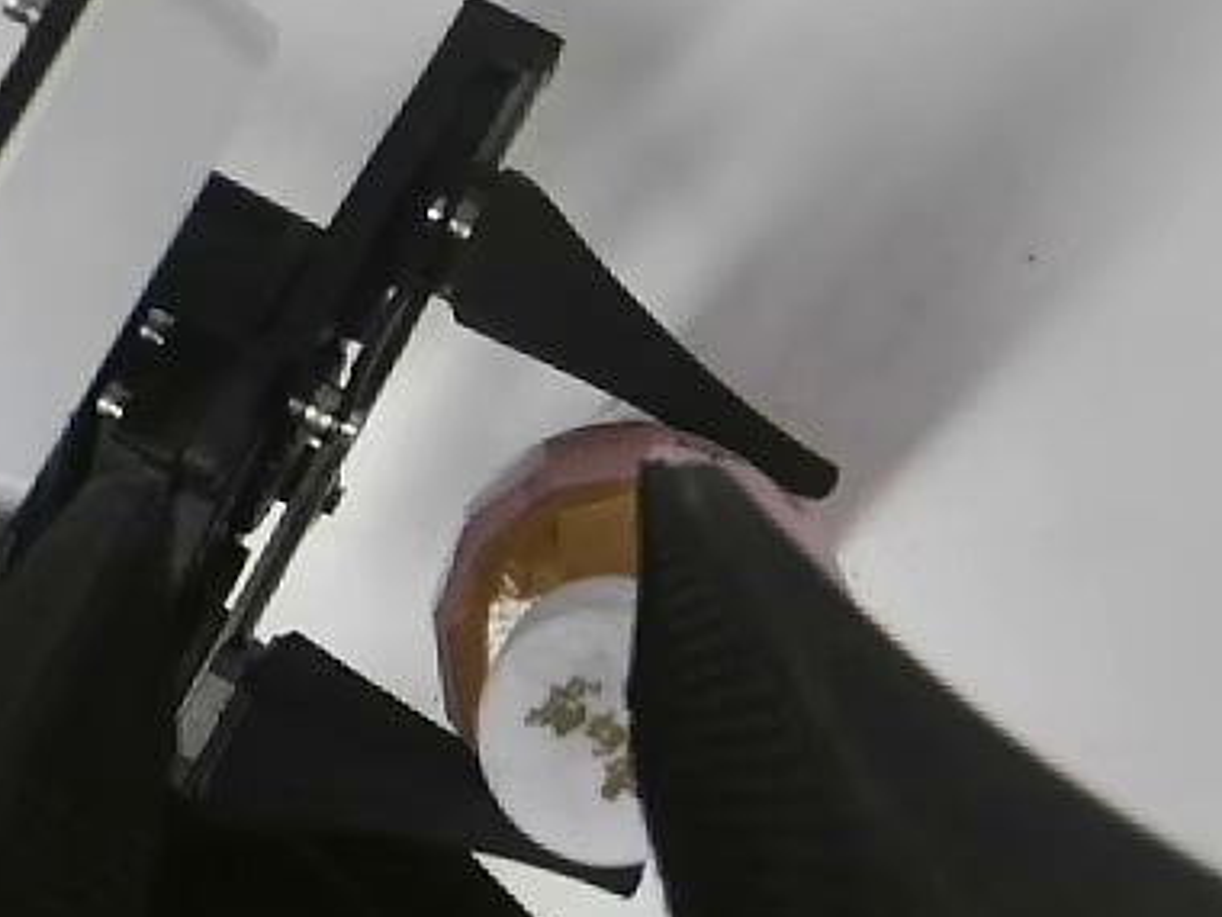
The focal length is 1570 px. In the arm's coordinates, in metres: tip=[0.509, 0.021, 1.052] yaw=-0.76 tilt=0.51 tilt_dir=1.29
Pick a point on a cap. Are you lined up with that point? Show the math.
Cap: pixel (570, 725)
Where the gripper would land: (584, 447)
Error right in the picture ≈ 0.005 m
Error up in the picture ≈ -0.026 m
Picture right, in the arm's axes = (cos(yaw), sin(yaw)) = (cos(-0.76), sin(-0.76)) = (0.725, -0.689)
Picture up, in the arm's axes = (-sin(yaw), cos(yaw)) = (0.689, 0.725)
Move = error right × picture right + error up × picture up = 0.005 × (0.725, -0.689) + (-0.026) × (0.689, 0.725) = (-0.014, -0.022) m
Target = tip + move = (0.509, 0.021) + (-0.014, -0.022) = (0.495, -0.001) m
Length of the move = √((-0.014)² + (-0.022)²) = 0.026 m
Lined up (within 0.02 m)? 0.026 ≥ 0.02, so no
